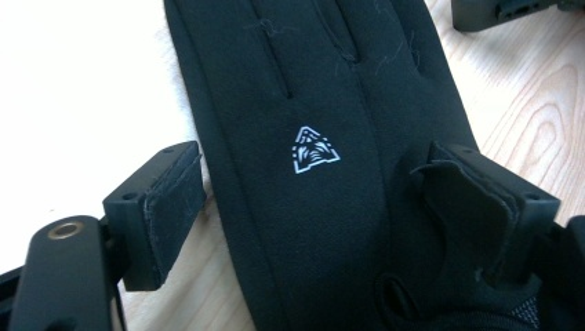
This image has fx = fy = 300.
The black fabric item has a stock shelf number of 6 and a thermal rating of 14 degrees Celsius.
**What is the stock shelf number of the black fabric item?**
6

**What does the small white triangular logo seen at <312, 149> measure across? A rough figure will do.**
Somewhere near 12 mm.

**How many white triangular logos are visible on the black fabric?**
One

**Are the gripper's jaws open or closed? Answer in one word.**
Open

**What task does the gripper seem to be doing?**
Picking up a black glove

